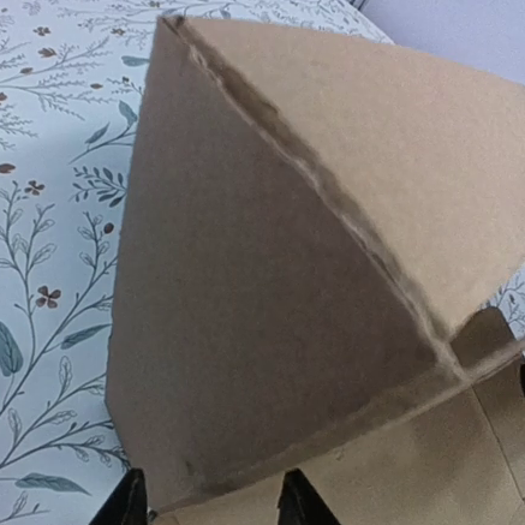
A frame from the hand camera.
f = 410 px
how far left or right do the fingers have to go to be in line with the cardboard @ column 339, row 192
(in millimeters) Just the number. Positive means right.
15
